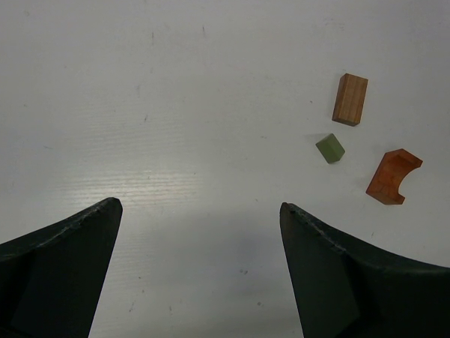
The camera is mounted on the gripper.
**Question:** Left of the end effector or right of it, where's the brown block seen at (x=353, y=87)? Format: JSON
**Answer:** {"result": "right"}

**Question:** Give the horizontal offset in the image from the fingertips to the olive-green block seen at (x=332, y=151). [centimeters] Format: JSON Count right as positive.
**Answer:** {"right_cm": 15.2}

**Question:** In gripper-forward terms, how far away is the olive-green block seen at (x=332, y=151) from the tips? [centimeters] Format: JSON
**Answer:** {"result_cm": 16.5}

**Question:** Range to the brown block seen at (x=353, y=87)? [centimeters] Format: JSON
**Answer:** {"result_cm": 36.0}

